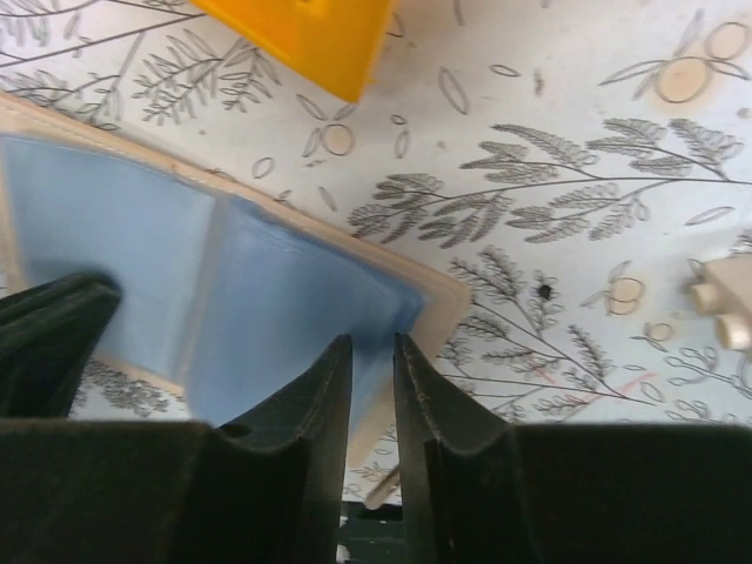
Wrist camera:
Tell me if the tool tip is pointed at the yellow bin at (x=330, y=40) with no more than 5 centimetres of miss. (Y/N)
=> N
